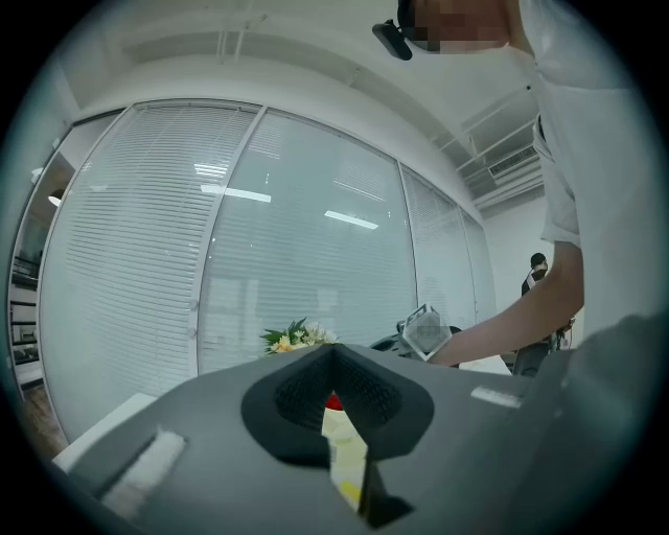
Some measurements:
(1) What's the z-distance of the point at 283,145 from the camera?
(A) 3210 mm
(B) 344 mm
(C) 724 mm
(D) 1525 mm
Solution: (C)
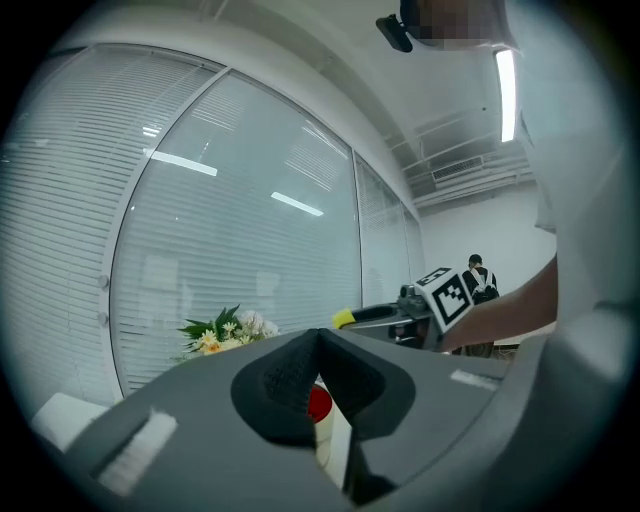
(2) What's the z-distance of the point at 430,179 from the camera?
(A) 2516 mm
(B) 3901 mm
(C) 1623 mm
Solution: (A)
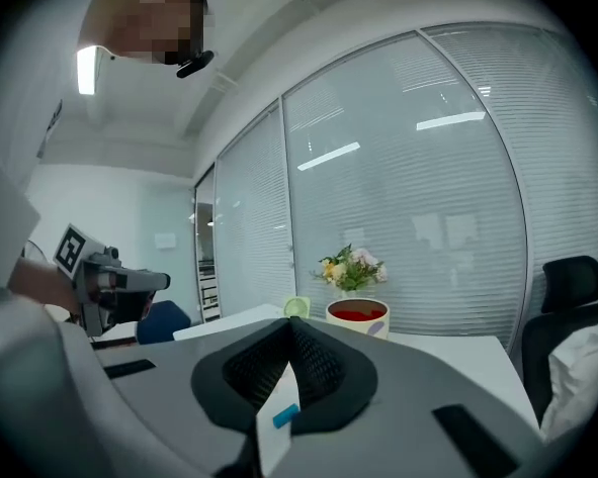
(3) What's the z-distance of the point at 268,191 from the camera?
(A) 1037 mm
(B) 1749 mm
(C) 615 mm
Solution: (A)
